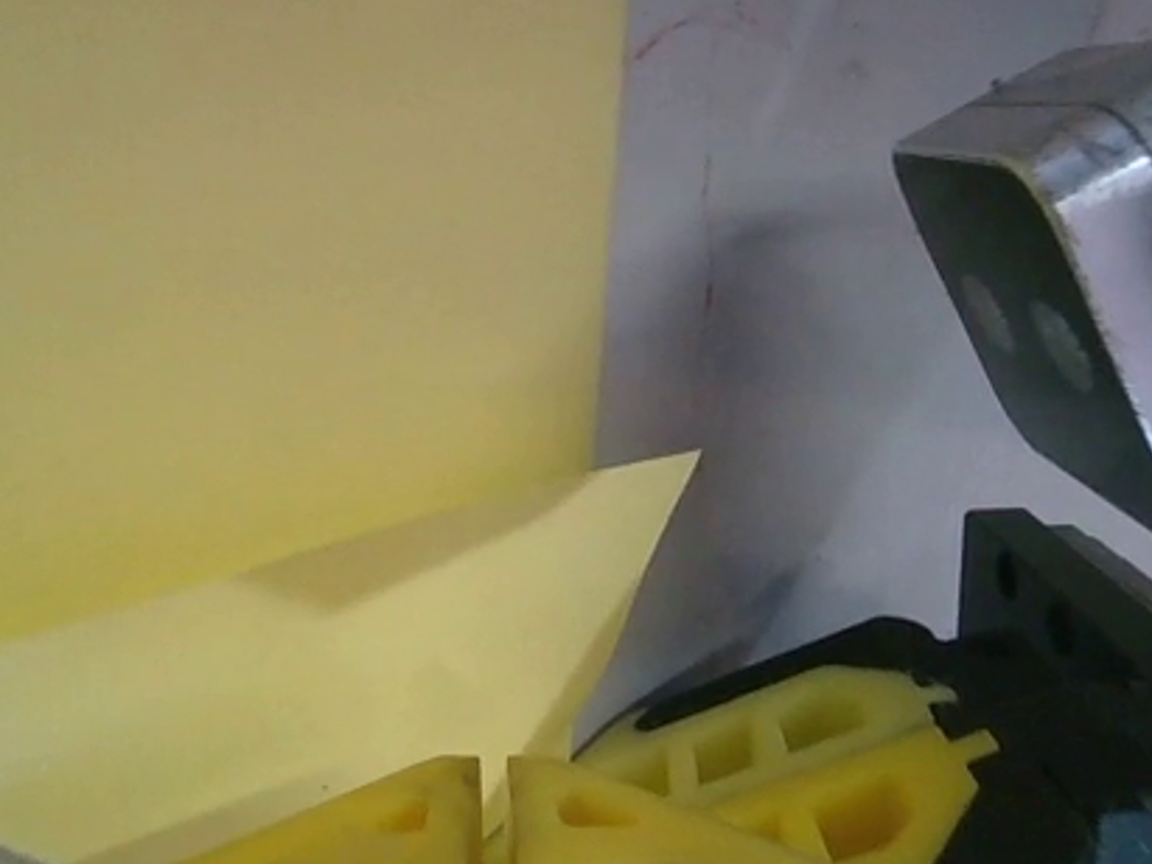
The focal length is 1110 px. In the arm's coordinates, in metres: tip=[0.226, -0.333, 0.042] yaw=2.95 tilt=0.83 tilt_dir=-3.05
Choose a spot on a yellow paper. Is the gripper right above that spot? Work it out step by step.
Yellow paper: pixel (96, 124)
Spot straight below the gripper: (311, 711)
Offset right in the picture ~ -0.017 m
Offset up in the picture ~ 0.057 m
Picture right, in the arm's axes = (cos(yaw), sin(yaw)) = (cos(2.95), sin(2.95)) = (-0.982, 0.190)
Picture up, in the arm's axes = (-sin(yaw), cos(yaw)) = (-0.190, -0.982)
Move = offset right * picture right + offset up * picture up = -0.017 * (-0.982, 0.190) + 0.057 * (-0.190, -0.982) = (0.006, -0.059) m
Target = tip + move = (0.226, -0.333) + (0.006, -0.059) = (0.232, -0.392) m
Distance to move = sqrt(0.006**2 + (-0.059)**2) = 0.059 m
Lined up (within 0.02 m)? 0.059 >= 0.02, so no
